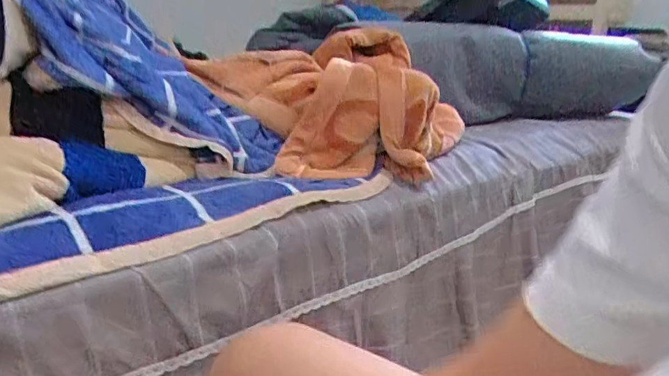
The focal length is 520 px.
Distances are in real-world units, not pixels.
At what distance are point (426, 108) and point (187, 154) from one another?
1.176 ft

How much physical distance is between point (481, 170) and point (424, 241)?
23.9cm

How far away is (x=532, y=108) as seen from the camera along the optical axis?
128.9cm

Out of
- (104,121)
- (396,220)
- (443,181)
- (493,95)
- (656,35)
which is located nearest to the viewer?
(104,121)

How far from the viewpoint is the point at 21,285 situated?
44.3 cm

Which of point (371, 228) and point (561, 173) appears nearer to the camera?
point (371, 228)

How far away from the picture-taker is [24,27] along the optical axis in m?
0.591

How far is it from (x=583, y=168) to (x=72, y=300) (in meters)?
1.048

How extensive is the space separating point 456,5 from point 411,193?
18.59 inches

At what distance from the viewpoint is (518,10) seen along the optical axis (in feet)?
4.028

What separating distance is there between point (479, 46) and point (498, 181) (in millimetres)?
364

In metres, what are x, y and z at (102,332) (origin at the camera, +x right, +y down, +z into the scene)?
(-0.214, 0.134, 0.483)

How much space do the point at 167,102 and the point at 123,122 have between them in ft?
0.217

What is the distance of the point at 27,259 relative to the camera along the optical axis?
1.542ft

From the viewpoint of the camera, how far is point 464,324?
3.013 feet

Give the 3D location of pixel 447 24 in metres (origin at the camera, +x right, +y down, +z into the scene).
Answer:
(0.230, -0.332, 1.062)

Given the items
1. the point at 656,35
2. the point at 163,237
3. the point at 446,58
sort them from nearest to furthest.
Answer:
the point at 163,237, the point at 446,58, the point at 656,35

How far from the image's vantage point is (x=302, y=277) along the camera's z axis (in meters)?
0.644

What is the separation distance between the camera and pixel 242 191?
2.216 ft

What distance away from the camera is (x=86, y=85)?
65.2 centimetres

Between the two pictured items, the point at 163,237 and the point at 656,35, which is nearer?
the point at 163,237

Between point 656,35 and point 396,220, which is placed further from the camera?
point 656,35

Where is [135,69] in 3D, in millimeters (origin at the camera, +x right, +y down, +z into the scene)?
(-270, -161, 709)
